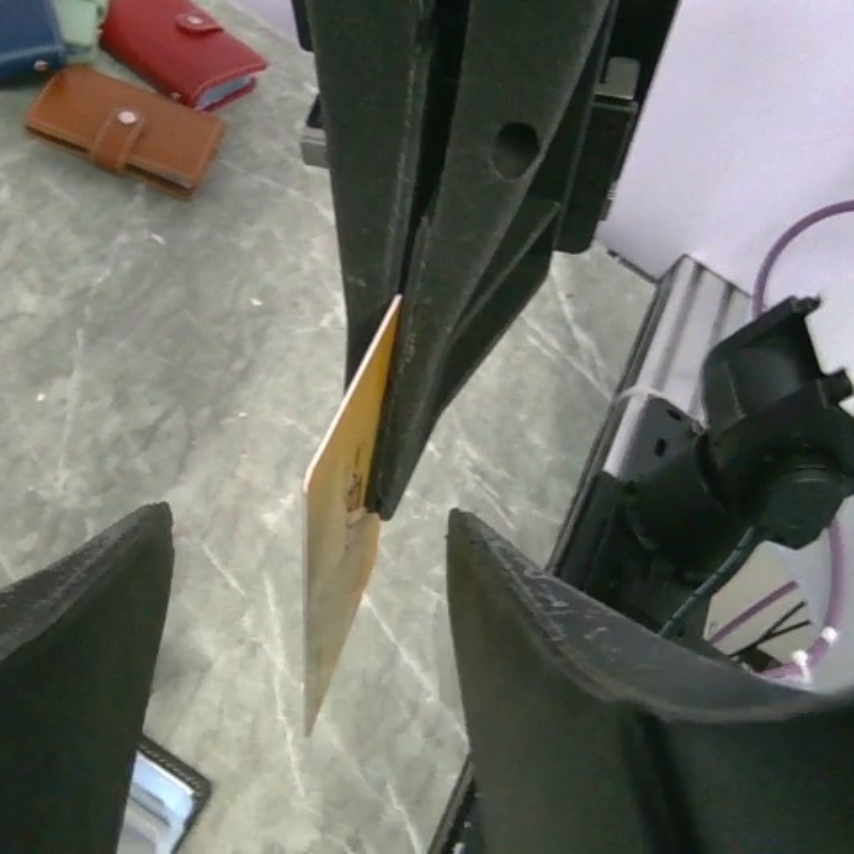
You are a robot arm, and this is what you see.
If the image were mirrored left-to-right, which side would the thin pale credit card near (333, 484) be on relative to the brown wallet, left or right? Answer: Left.
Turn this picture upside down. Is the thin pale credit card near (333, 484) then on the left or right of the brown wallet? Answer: Left.
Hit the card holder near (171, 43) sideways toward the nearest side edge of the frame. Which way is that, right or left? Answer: Left.
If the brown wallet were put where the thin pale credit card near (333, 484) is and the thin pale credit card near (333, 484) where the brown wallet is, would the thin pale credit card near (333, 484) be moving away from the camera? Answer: Yes.
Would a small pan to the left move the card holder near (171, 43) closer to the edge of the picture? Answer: No.
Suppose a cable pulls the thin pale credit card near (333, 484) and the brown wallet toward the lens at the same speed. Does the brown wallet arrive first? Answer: No.
